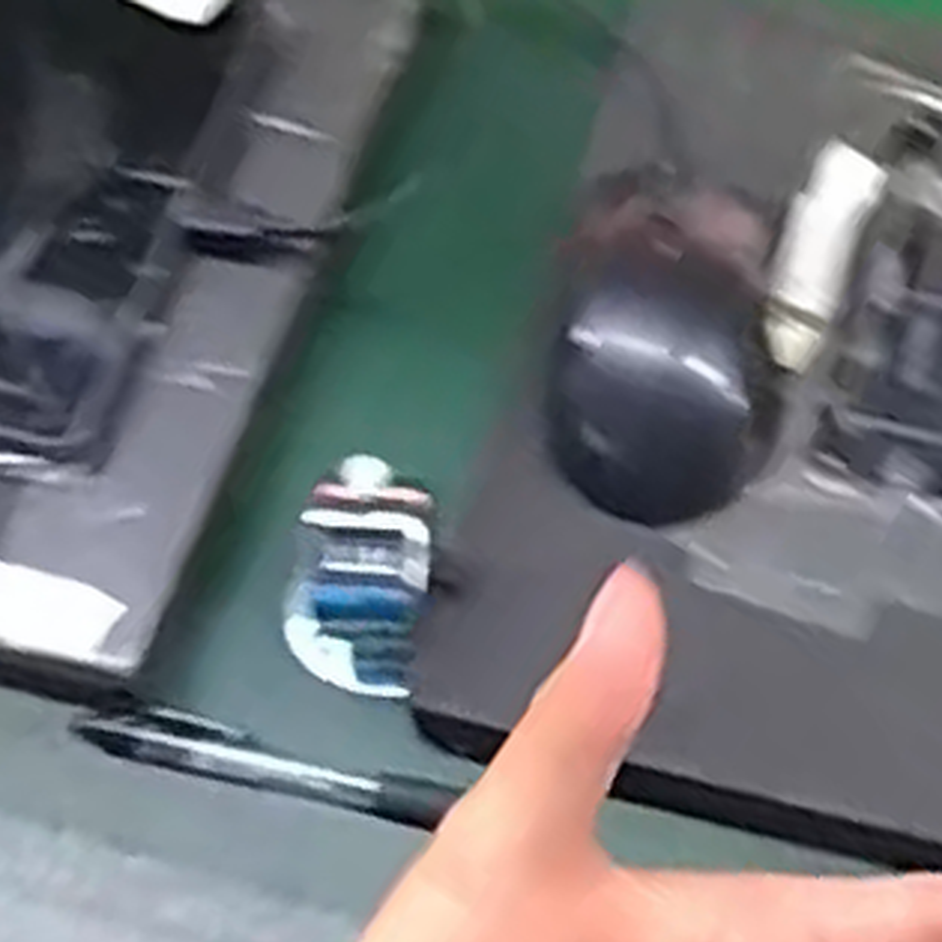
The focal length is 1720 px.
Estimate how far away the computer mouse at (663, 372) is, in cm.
48.9
